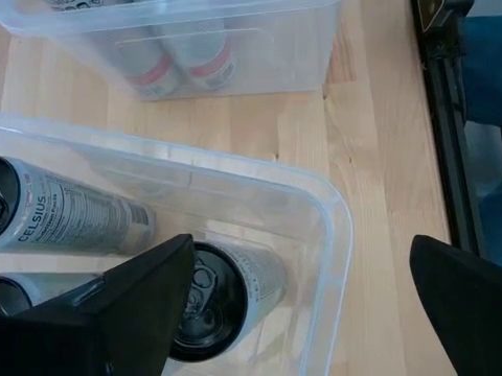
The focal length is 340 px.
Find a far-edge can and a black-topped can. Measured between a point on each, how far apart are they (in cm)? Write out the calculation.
Far-edge can: pixel (0, 294), depth ≈ 18.1 cm
Black-topped can: pixel (12, 208), depth ≈ 18.8 cm
Difference in the image plane ≈ 4.6 cm
Depth difference = 18.8 - 18.1 = 0.7 cm
Total distance = sqrt(difference in the image plane^2 + depth difference^2) = sqrt(4.6^2 + 0.7^2) = 4.7 cm
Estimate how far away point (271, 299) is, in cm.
21.2
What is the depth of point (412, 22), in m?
0.344
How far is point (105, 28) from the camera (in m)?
0.220
